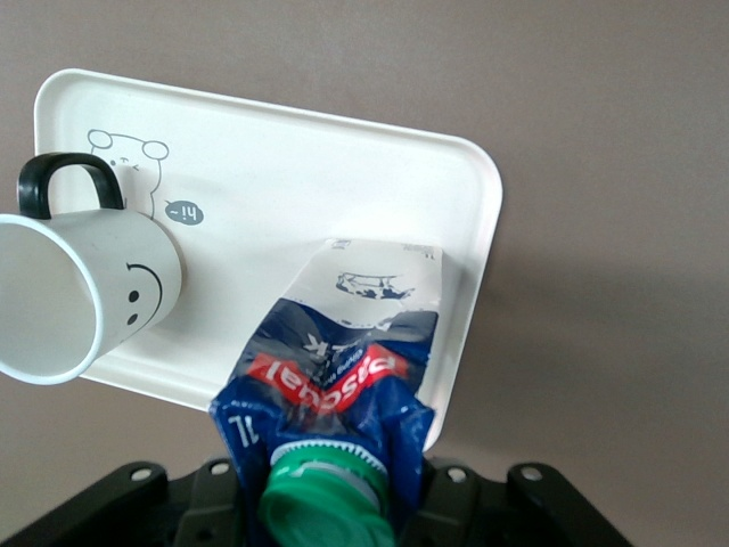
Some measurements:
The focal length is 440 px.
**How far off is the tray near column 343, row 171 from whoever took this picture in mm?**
274 millimetres

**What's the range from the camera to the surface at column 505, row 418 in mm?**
299 millimetres

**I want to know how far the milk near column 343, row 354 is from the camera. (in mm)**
143 millimetres

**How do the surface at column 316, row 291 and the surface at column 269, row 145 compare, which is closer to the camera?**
the surface at column 316, row 291

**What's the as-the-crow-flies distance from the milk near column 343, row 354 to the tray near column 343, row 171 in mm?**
159 millimetres

